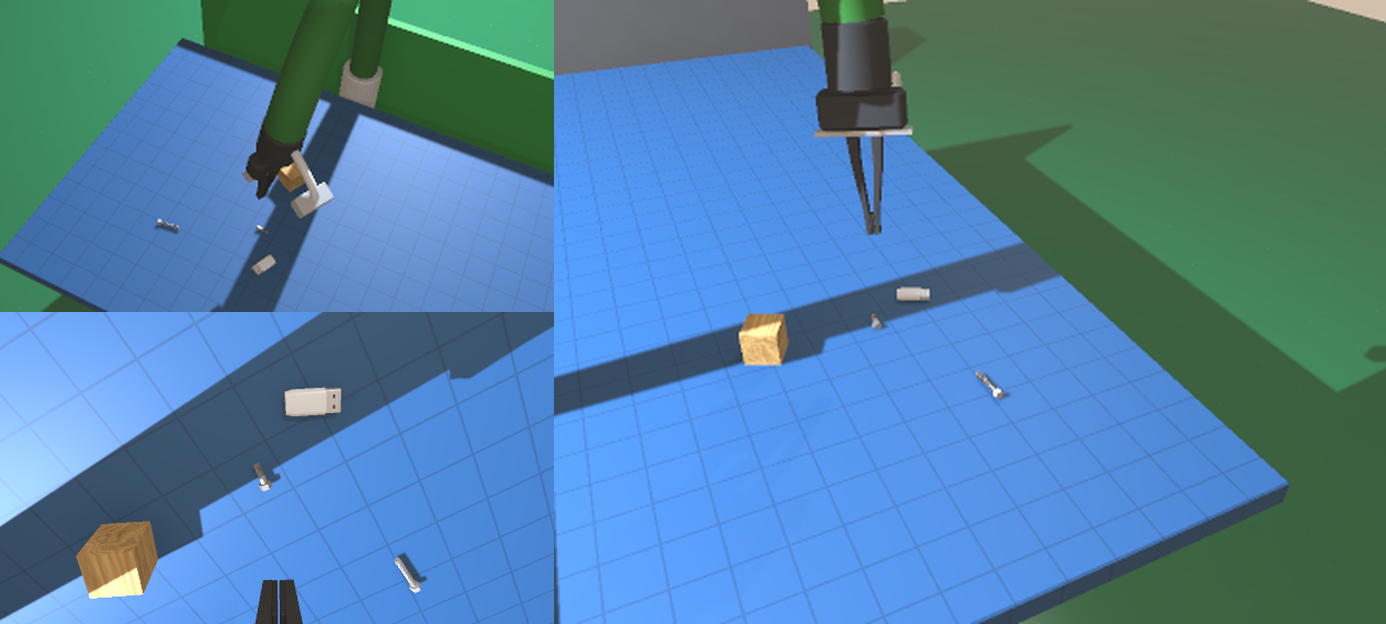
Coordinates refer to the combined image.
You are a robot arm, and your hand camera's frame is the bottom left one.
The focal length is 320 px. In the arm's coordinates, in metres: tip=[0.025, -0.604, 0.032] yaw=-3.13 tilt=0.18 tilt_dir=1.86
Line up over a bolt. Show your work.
Bolt: at (263, 480)
Going straight down, the gripper lands at: (269, 474)
Error right in the picture ≈ -0.005 m
Error up in the picture ≈ -0.002 m
Picture right, in the arm's axes = (cos(yaw), sin(yaw)) = (cos(-3.13), sin(-3.13)) = (-1.000, -0.012)
Picture up, in the arm's axes = (-sin(yaw), cos(yaw)) = (0.012, -1.000)
Move = error right · picture right + error up · picture up = -0.005 · (-1.000, -0.012) + (-0.002) · (0.012, -1.000) = (0.005, 0.002) m
Goal = tip + move = (0.025, -0.604) + (0.005, 0.002) = (0.030, -0.602) m
Distance to move = √(0.005² + 0.002²) = 0.005 m
Lined up before the move (within 0.02 m)? 0.005 < 0.02, so yes
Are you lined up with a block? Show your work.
Block: at (119, 559)
Going straight down, the gripper lands at: (269, 474)
Error right in the picture ≈ -0.117 m
Error up in the picture ≈ -0.048 m
Picture right, in the arm's axes = (cos(yaw), sin(yaw)) = (cos(-3.13), sin(-3.13)) = (-1.000, -0.012)
Picture up, in the arm's axes = (-sin(yaw), cos(yaw)) = (0.012, -1.000)
Move = error right · picture right + error up · picture up = -0.117 · (-1.000, -0.012) + (-0.048) · (0.012, -1.000) = (0.116, 0.049) m
Goal = tip + move = (0.025, -0.604) + (0.116, 0.049) = (0.141, -0.555) m
Distance to move = √(0.116² + 0.049²) = 0.126 m
Lined up (within 0.02 m)? 0.126 ≥ 0.02, so no
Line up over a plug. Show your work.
Plug: at (313, 401)
Going straight down, the gripper lands at: (269, 474)
Error right in the picture ≈ 0.035 m
Error up in the picture ≈ 0.064 m
Picture right, in the arm's axes = (cos(yaw), sin(yaw)) = (cos(-3.13), sin(-3.13)) = (-1.000, -0.012)
Picture up, in the arm's axes = (-sin(yaw), cos(yaw)) = (0.012, -1.000)
Move = error right · picture right + error up · picture up = 0.035 · (-1.000, -0.012) + 0.064 · (0.012, -1.000) = (-0.034, -0.064) m
Goal = tip + move = (0.025, -0.604) + (-0.034, -0.064) = (-0.009, -0.668) m
Distance to move = √((-0.034)² + (-0.064)²) = 0.072 m
Lined up before the move (within 0.02 m)? 0.072 ≥ 0.02, so no
